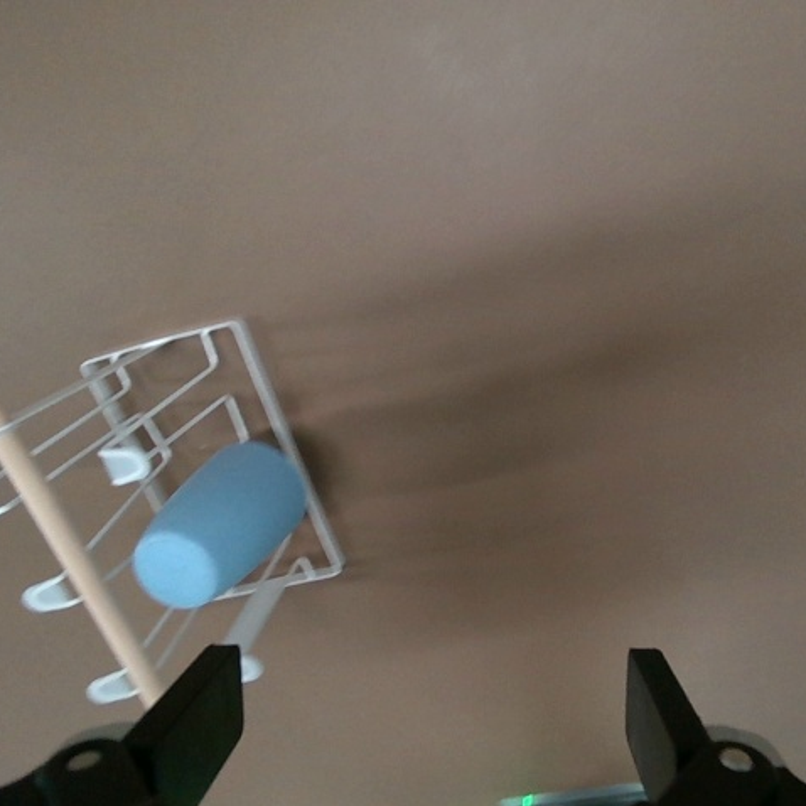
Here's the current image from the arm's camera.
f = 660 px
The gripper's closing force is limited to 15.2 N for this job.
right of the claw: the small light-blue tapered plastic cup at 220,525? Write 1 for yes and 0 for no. 0
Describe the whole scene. A white wire rack with a wooden bar sits on a plain brownish surface, with a blue cup-like object lying in it. Shadows stretch across the surface to the right of the rack. Two black gripper fingers show at the bottom of the view.
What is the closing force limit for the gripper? The closing force limit is 15.2 N.
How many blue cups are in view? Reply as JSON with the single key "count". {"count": 1}
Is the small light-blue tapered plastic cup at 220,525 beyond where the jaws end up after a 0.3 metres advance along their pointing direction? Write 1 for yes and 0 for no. 0
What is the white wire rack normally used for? Holding or drying dishes
